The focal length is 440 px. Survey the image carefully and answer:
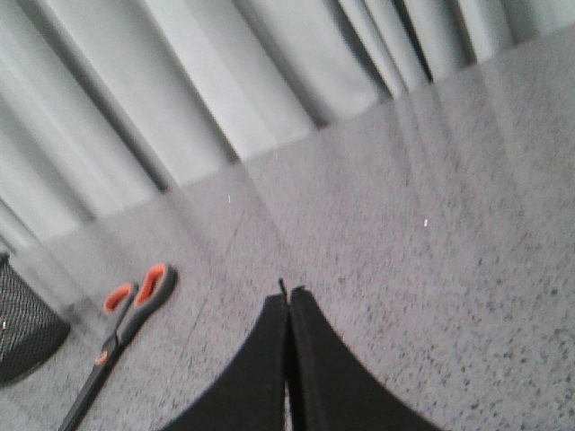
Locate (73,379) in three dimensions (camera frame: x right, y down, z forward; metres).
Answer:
(-0.175, 0.139, 0.357)

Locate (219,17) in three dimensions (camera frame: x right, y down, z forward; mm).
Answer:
(-92, -243, 570)

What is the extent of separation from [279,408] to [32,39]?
72.0 cm

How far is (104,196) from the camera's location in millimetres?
758

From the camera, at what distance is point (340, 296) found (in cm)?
28.8

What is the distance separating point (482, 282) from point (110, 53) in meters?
0.577

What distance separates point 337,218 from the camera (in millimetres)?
378

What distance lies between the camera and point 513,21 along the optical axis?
1.834ft

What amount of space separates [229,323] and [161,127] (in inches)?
16.84

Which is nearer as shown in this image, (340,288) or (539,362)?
(539,362)

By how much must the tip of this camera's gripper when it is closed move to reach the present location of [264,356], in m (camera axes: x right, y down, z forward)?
(-0.006, -0.004, -0.036)

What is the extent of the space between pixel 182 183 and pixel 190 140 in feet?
0.249

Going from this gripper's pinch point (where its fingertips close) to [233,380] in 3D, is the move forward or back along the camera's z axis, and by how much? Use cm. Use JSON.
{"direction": "back", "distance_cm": 4.3}

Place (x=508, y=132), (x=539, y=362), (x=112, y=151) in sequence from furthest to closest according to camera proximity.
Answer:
(x=112, y=151) > (x=508, y=132) > (x=539, y=362)

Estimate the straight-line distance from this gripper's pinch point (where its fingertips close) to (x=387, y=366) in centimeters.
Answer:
12.7

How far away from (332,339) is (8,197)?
0.841 m

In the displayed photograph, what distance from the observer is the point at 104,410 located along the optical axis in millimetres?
304

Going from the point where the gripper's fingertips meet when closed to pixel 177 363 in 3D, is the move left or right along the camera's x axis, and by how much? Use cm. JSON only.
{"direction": "left", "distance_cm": 8.0}

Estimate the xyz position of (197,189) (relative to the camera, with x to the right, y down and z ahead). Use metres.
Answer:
(-0.139, -0.025, 0.651)

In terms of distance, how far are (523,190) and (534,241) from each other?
0.176 feet

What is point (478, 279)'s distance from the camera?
0.804 feet

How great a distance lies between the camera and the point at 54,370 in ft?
1.254

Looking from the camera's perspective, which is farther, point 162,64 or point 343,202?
point 162,64

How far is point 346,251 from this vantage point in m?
0.329

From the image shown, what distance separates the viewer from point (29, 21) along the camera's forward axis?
2.059 feet

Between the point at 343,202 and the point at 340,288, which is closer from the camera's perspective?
the point at 340,288

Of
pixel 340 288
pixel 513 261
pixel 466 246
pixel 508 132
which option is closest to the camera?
pixel 513 261
